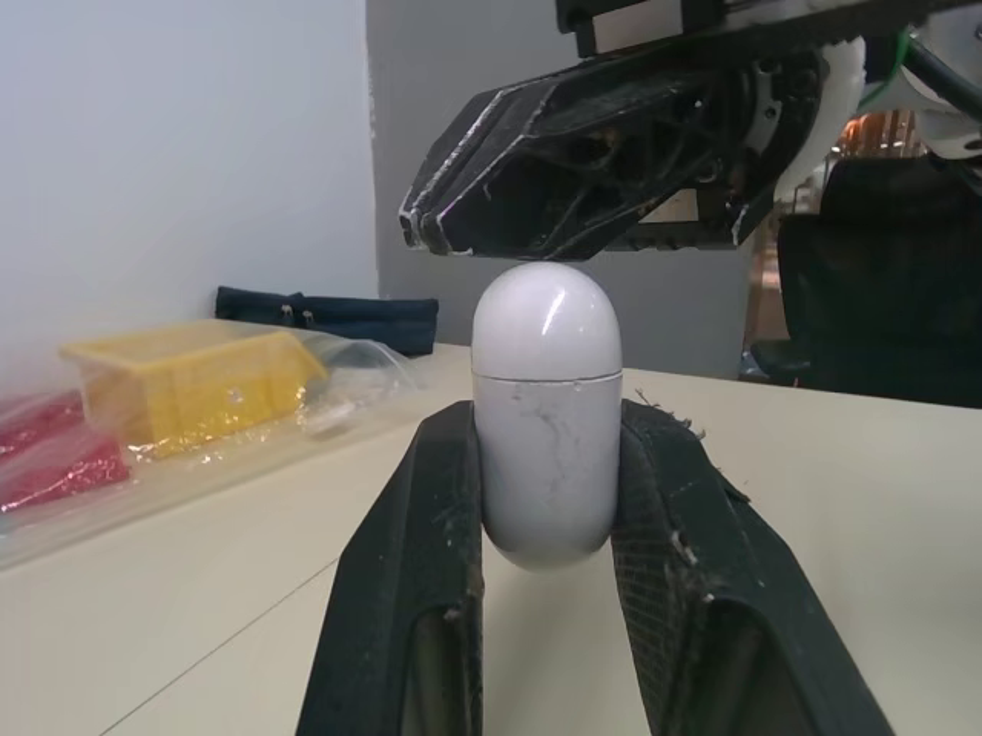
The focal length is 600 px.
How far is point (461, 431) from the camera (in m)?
0.082
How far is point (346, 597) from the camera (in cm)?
6.2
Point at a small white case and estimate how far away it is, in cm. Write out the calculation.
Pixel: (545, 384)
Opposite edges: (547, 262), (547, 566)
Size in pixels = 566 - 262 = 304 px
Real size: about 4.2 cm
Depth = focal length * real size / size in pixels = 600 * 4.2 / 304 = 8.3 cm
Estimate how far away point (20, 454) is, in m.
0.399
